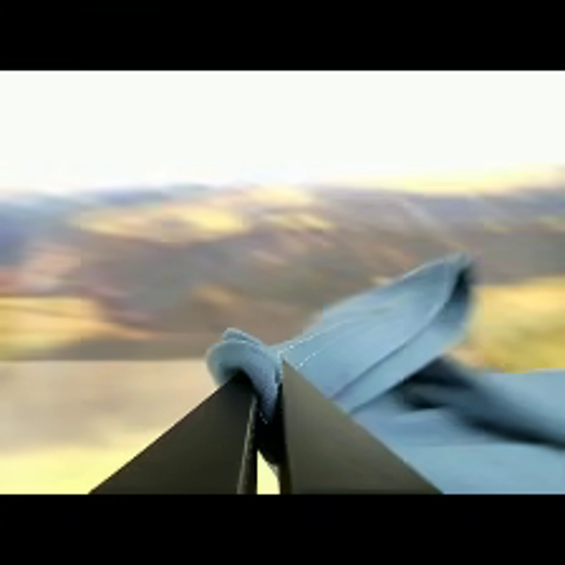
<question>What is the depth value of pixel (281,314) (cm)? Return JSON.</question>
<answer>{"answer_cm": 70.3}</answer>
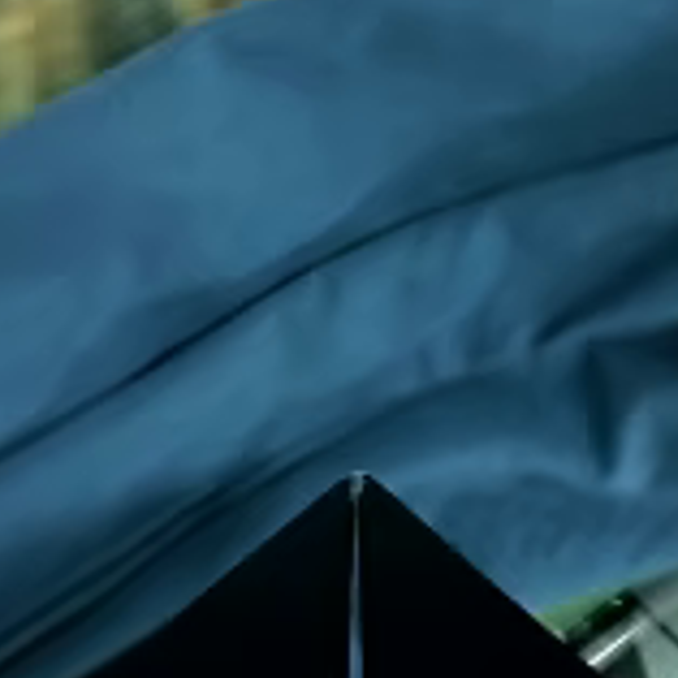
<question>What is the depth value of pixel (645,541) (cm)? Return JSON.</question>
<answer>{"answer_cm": 28.7}</answer>
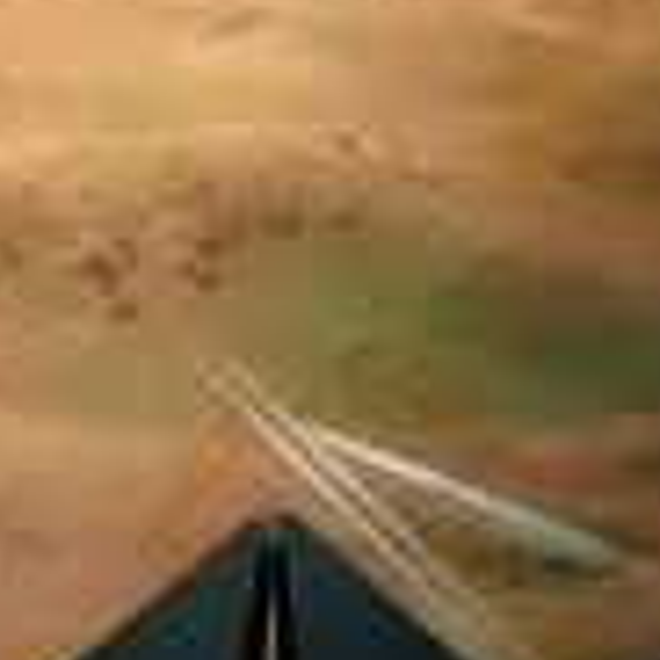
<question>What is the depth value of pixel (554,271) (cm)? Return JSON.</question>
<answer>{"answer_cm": 36.7}</answer>
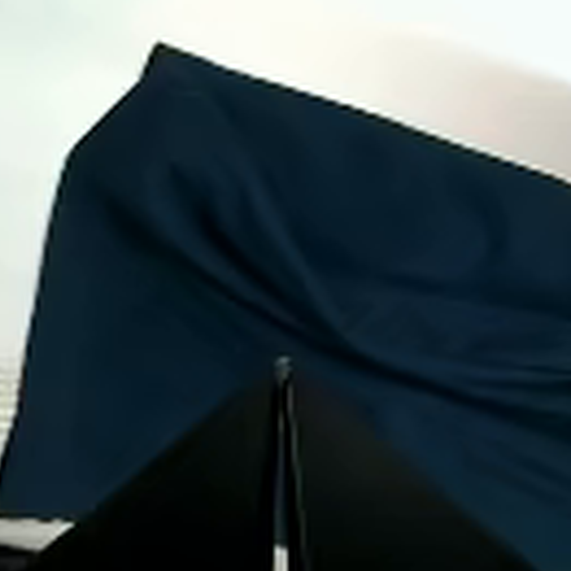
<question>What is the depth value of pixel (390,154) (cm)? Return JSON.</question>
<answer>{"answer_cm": 36.1}</answer>
